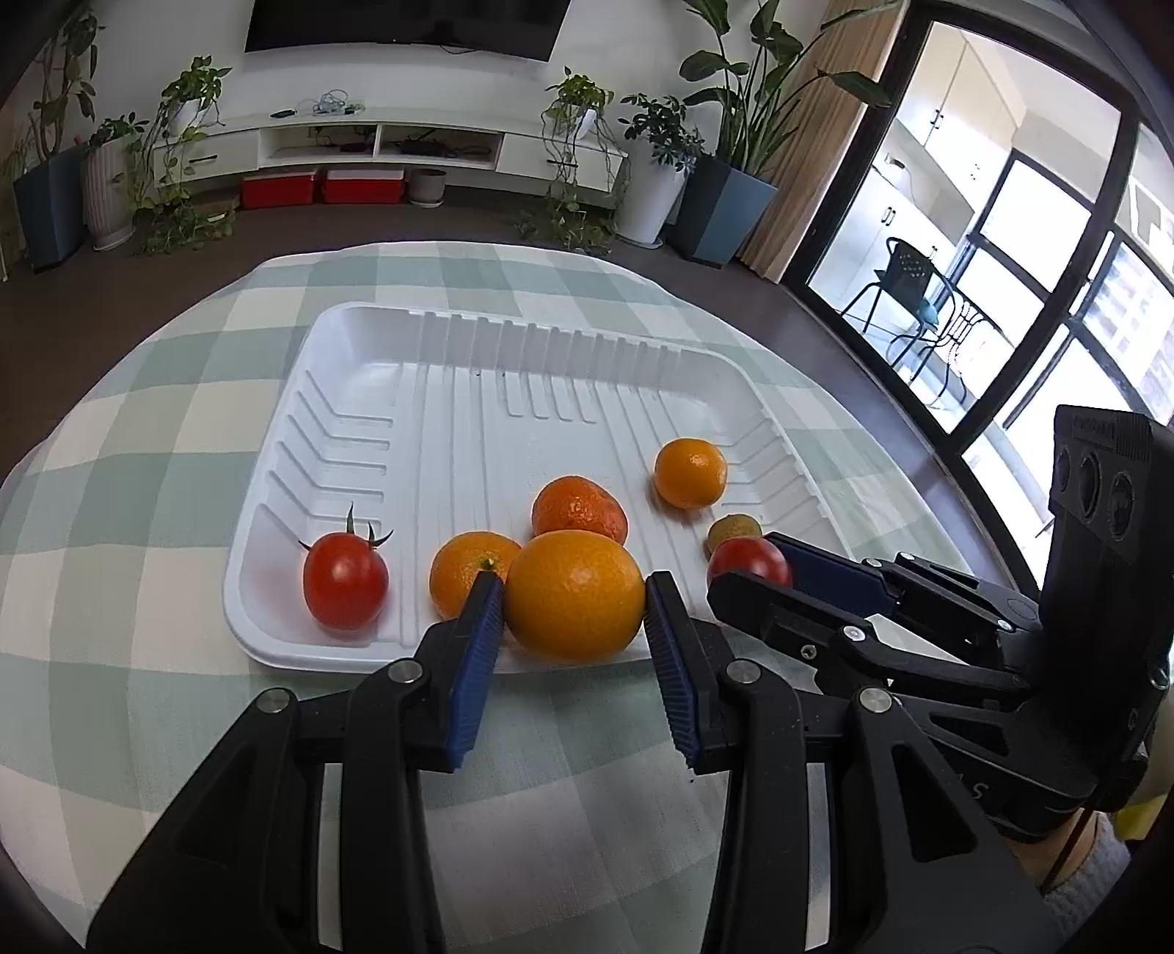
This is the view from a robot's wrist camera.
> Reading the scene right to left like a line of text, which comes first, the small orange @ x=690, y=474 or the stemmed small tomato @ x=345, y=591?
the small orange
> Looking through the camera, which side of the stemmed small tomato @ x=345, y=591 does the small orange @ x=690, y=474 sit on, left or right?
right
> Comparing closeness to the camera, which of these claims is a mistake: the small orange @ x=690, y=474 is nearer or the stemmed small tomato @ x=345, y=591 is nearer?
the small orange is nearer
